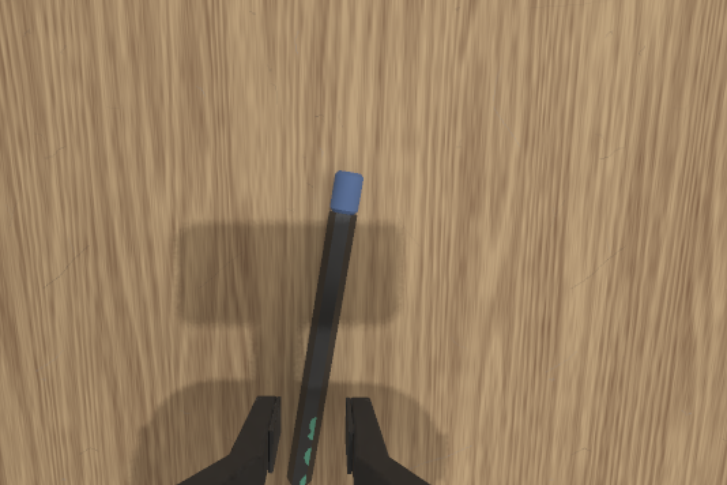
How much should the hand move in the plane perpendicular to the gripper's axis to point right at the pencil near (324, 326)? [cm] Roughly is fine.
0 centimetres to the right, 3 centimetres up
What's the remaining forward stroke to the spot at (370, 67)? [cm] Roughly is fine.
1 centimetre
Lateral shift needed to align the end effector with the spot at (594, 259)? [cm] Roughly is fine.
9 centimetres to the right
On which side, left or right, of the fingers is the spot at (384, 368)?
right
